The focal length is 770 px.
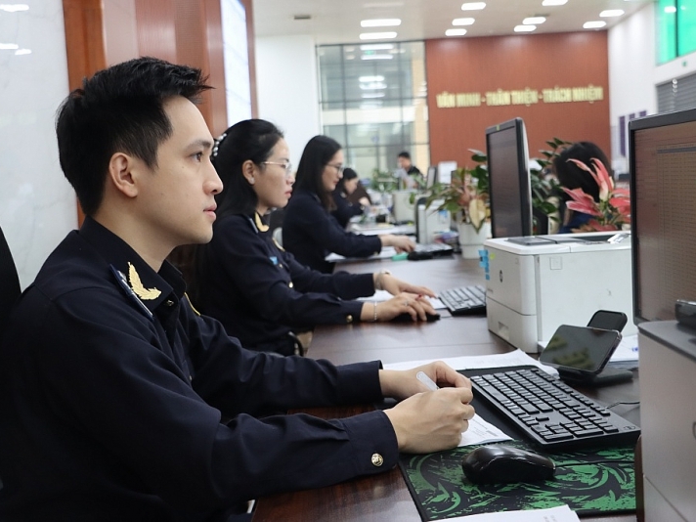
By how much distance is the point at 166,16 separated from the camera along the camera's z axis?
136 inches

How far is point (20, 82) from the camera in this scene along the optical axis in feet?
5.95

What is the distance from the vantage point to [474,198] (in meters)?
3.58

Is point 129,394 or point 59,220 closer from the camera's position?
point 129,394

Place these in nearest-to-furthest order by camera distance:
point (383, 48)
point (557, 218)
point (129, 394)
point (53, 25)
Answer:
point (129, 394), point (53, 25), point (557, 218), point (383, 48)

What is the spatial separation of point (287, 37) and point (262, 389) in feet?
40.3

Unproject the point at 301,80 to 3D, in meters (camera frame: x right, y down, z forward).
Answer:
(-0.78, -3.03, 12.99)

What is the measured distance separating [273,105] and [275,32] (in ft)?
3.84

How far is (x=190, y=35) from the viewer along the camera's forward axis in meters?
5.16

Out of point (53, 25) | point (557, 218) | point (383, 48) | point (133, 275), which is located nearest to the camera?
point (133, 275)

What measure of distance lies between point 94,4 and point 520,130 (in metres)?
1.21

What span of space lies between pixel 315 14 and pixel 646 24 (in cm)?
522

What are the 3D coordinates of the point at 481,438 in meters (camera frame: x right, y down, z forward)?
(0.19, 0.26, 1.12)

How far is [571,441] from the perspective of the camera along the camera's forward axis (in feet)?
3.39

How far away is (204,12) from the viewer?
204 inches

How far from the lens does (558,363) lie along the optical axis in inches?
55.5

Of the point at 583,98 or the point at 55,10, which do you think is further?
the point at 583,98

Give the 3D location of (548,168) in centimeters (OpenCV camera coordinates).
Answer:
(89, -41, 340)

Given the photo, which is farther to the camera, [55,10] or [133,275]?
[55,10]

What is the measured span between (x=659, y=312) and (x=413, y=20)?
452 inches

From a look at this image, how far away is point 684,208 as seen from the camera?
1.11 metres

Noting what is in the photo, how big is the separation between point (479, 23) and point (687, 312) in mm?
12873

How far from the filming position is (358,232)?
579 centimetres
